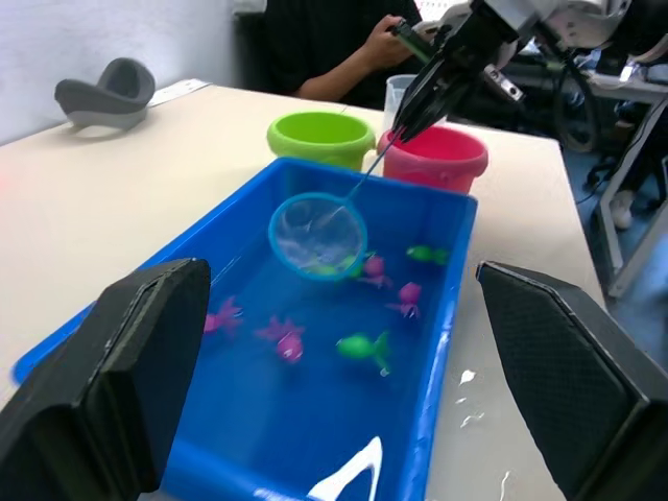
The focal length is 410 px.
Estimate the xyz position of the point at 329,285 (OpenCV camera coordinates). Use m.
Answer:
(-0.001, 0.030, 0.340)

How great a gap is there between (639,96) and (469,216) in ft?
3.419

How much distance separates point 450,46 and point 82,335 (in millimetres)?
326

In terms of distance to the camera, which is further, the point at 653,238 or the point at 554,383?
the point at 653,238

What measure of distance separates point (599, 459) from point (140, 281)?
0.079 m

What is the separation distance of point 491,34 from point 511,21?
16mm

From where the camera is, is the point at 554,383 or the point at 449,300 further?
the point at 449,300

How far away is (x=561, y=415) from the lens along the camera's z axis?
0.067 m

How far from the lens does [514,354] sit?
8.2 centimetres

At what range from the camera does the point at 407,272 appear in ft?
1.171

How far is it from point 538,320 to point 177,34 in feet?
3.127

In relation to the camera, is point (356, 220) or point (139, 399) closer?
point (139, 399)

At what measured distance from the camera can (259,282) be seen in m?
0.338

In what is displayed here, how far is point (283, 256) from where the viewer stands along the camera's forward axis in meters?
0.315

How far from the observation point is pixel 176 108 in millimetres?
757

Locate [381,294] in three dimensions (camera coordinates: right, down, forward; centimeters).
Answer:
(4.1, 3.7, 33.4)

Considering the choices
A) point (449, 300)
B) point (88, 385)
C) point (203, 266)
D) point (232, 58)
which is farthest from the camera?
point (232, 58)

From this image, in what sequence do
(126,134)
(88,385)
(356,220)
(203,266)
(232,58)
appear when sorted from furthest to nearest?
1. (232,58)
2. (126,134)
3. (356,220)
4. (203,266)
5. (88,385)

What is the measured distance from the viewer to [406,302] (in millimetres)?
325

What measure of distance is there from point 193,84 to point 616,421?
93.6 centimetres

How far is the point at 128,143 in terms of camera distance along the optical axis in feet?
2.033

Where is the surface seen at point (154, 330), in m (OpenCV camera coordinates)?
(-0.027, 0.013, 0.064)

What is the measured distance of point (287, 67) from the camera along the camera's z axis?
38.21 inches
